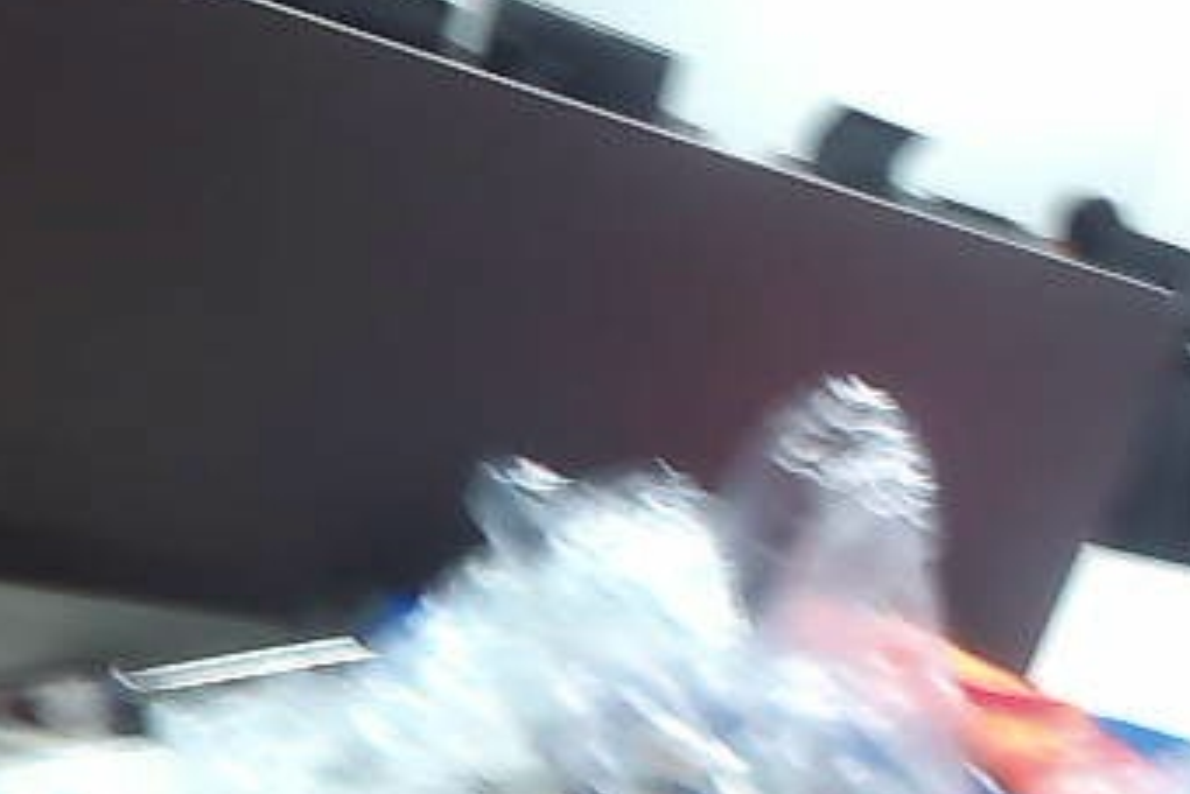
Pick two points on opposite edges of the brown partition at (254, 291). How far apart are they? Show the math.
Real size ≈ 29.4 cm
Opposite edges: (155, 601), (338, 32)
Size in the image = sqrt((338 - 155)^2 + (601 - 32)^2) = 598 px
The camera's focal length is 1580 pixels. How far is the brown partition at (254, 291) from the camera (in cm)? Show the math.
Distance = focal length * real size / size in the image = 1580 * 29.4 / 598 = 77.7 cm
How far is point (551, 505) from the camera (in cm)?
68.5
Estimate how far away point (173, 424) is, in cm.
76.9
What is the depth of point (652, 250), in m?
0.84
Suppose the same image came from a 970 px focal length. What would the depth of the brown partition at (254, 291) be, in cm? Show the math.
Distance = focal length * real size / size in the image = 970 * 29.4 / 598 = 47.7 cm
